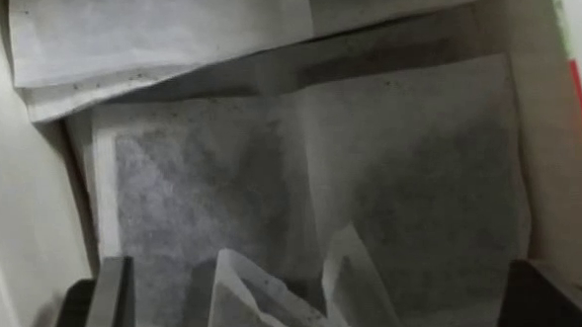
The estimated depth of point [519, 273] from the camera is 16.7 cm.
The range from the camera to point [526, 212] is 20.6 cm.
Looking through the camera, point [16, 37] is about 18.9 cm away.
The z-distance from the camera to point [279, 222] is 21.0 cm.
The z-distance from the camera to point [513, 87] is 20.0 cm.
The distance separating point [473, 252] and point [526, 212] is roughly 1.7 cm.
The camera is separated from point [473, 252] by 20.9 cm.
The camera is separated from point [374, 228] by 20.9 cm.
